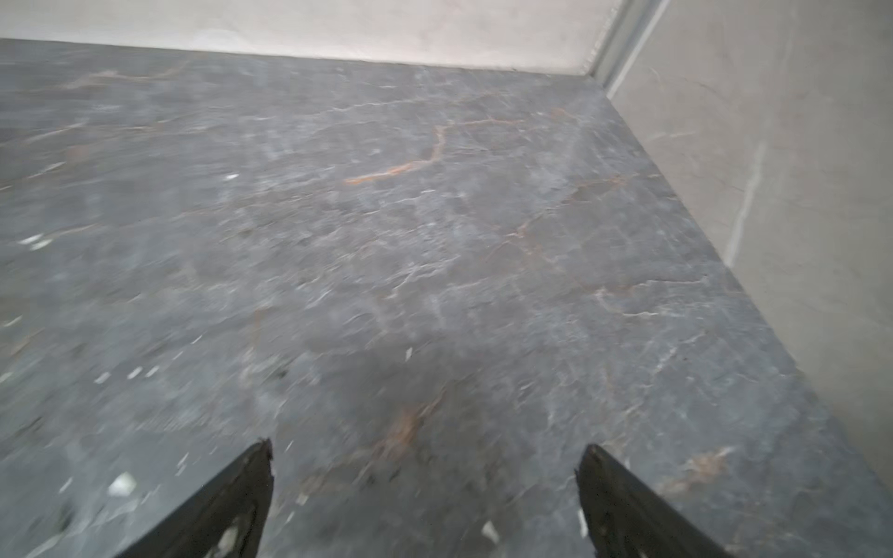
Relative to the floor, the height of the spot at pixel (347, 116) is 0.00 metres.
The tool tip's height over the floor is 0.07 metres.
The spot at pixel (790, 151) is 0.05 metres above the floor.
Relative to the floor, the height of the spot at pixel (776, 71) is 0.08 metres.
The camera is 0.17 metres above the floor.
